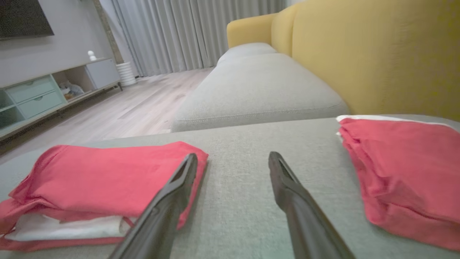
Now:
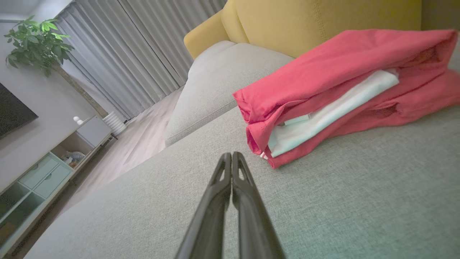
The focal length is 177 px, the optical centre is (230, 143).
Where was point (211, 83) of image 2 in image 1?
[244, 83]
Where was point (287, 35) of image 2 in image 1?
[343, 70]
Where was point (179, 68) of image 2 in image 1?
[210, 49]
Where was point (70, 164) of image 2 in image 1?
[66, 95]
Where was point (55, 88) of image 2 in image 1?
[82, 14]
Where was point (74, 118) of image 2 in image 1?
[89, 52]
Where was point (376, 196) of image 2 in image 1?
out of view
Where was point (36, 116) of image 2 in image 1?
[52, 33]
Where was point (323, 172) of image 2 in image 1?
out of view
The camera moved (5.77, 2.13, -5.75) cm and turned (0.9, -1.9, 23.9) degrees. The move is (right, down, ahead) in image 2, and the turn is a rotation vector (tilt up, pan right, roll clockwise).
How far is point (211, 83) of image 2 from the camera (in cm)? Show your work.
Match in image 1: (244, 83)
Lens distortion: small
Corrected for the turn = (244, 83) rotated by (-0.9, 1.9, -23.9) degrees = (225, 84)
Shift in x = 225 - 211 = 14 px
Pixels from centre = 225 - 230 = -5 px
Depth = (focal length * move right - pixels from centre * move ahead) / shift = (177 * 5.77 - (-5) * (-5.75)) / 14 = (1021.29 - 28.75) / 14 = 992.54 / 14 = 70.9 cm
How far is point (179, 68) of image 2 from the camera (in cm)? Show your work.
Match in image 1: (210, 49)
Lens distortion: small
Corrected for the turn = (210, 49) rotated by (-0.9, 1.9, -23.9) degrees = (181, 68)
Shift in x = 181 - 179 = 2 px, too small to triangulate
Estimated depth: about 336.4 cm
